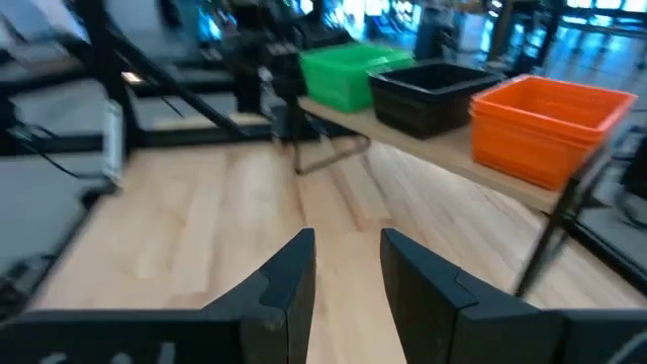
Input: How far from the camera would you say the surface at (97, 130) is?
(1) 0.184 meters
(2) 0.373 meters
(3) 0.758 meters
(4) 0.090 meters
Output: 3
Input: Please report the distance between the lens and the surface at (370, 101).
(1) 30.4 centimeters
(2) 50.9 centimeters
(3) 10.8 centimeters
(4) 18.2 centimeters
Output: 2
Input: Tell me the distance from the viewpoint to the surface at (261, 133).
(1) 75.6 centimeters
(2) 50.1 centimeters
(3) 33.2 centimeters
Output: 1
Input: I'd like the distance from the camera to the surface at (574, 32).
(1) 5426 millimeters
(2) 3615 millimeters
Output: 2
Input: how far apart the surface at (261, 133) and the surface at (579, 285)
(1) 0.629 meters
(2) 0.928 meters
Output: 1
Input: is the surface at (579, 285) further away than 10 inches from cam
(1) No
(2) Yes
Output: 2
